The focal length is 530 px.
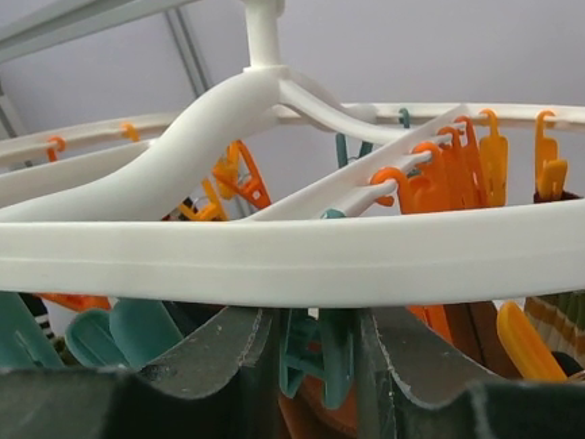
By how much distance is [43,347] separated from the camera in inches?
6.63

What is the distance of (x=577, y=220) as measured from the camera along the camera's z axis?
9.2 centimetres

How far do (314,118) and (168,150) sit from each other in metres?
0.090

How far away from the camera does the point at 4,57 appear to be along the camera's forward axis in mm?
570

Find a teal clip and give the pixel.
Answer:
(324, 351)

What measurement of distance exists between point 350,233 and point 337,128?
167 mm

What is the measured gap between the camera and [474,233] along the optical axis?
9.3 cm

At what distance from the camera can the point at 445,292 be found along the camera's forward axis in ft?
0.305

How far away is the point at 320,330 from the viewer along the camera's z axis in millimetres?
121

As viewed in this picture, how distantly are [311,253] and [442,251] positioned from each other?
2.4 centimetres

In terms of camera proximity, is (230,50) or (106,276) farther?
(230,50)

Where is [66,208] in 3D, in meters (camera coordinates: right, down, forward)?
(-0.066, -0.003, 0.160)

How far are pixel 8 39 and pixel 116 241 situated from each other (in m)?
0.519

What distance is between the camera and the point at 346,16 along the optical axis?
0.641 m

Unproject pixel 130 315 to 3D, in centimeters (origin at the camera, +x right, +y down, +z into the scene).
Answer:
(-4.0, 2.4, 13.5)

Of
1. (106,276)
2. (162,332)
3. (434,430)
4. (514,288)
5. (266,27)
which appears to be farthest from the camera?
(266,27)

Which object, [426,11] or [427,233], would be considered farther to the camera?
[426,11]

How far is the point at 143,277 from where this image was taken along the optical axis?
4.38 inches
